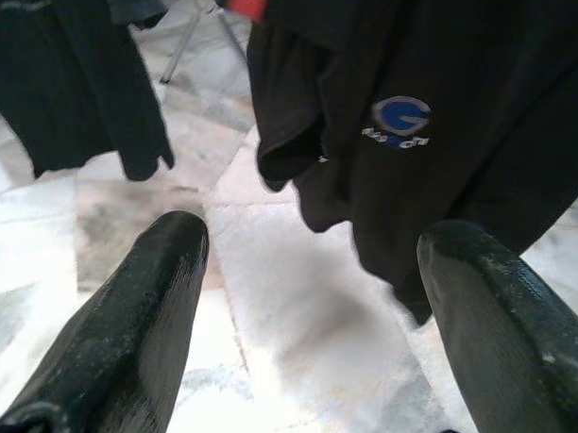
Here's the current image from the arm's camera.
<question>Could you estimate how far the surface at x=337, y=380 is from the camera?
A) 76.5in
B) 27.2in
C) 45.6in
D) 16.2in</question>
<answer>B</answer>
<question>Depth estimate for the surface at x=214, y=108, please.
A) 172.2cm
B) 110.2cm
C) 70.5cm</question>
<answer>B</answer>
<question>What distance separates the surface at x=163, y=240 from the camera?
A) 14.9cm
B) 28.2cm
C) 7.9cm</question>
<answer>C</answer>
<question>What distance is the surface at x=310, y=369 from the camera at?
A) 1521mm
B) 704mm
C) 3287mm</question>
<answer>B</answer>
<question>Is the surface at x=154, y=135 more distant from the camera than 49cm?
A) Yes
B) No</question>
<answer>A</answer>
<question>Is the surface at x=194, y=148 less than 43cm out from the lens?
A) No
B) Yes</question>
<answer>A</answer>
